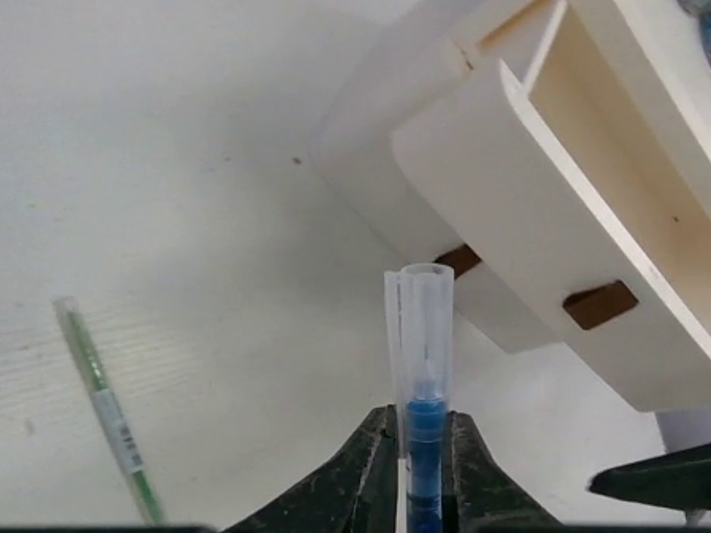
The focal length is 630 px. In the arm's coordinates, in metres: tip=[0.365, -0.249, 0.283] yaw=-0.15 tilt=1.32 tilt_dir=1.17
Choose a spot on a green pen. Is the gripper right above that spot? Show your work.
Green pen: pixel (73, 329)
Spot straight below the gripper: (90, 498)
Offset right in the image ≈ -0.024 m
Offset up in the image ≈ 0.087 m
Image right, in the arm's axes = (cos(yaw), sin(yaw)) = (cos(-0.15), sin(-0.15)) = (0.989, -0.149)
Image up, in the arm's axes = (-sin(yaw), cos(yaw)) = (0.149, 0.989)
Move = offset right × image right + offset up × image up = -0.024 × (0.989, -0.149) + 0.087 × (0.149, 0.989) = (-0.011, 0.090) m
Target = tip + move = (0.365, -0.249) + (-0.011, 0.090) = (0.354, -0.159) m
Distance to move = √((-0.011)² + 0.090²) = 0.091 m
Lined up (within 0.02 m)? 0.091 ≥ 0.02, so no
